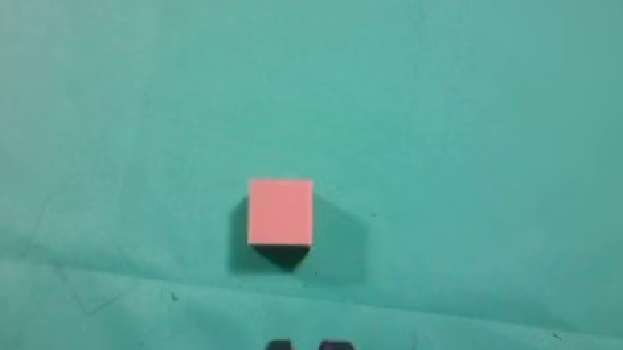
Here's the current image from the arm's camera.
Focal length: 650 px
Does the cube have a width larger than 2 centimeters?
yes
